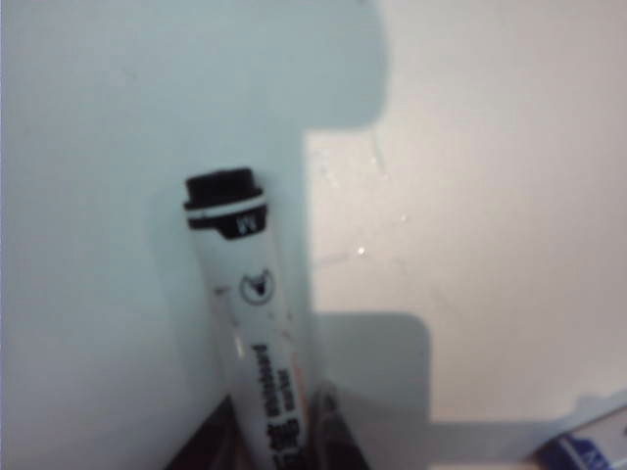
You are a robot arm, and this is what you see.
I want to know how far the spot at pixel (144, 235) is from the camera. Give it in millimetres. 95 millimetres
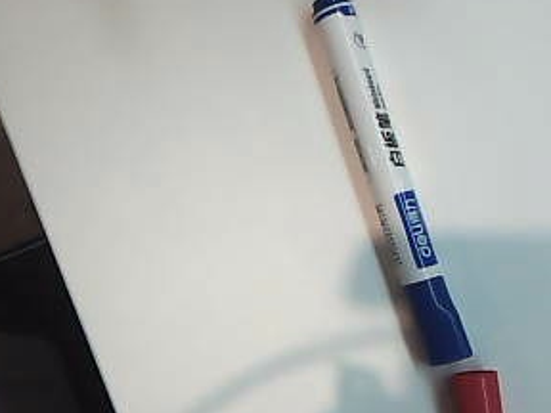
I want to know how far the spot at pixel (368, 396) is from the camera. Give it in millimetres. 335 millimetres
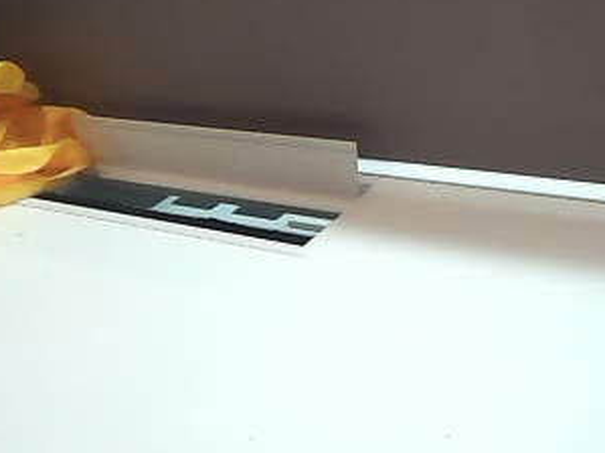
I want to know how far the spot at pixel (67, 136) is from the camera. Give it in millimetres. 1023 millimetres
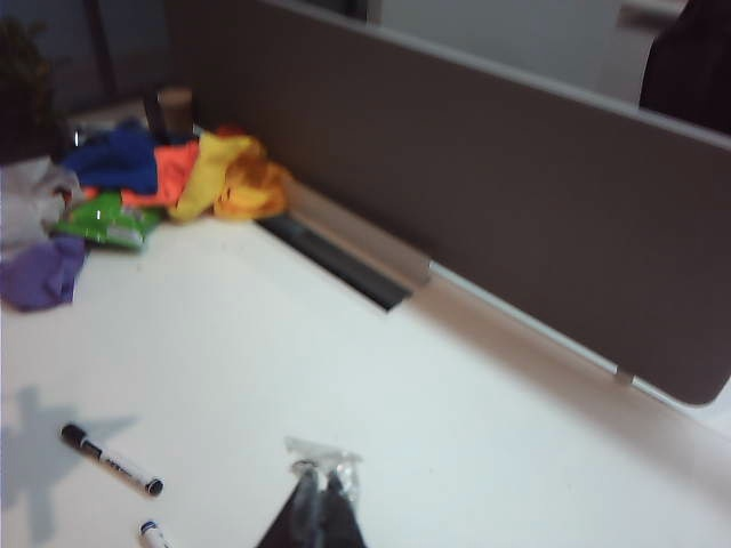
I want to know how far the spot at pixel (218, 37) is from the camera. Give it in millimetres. 1002 millimetres
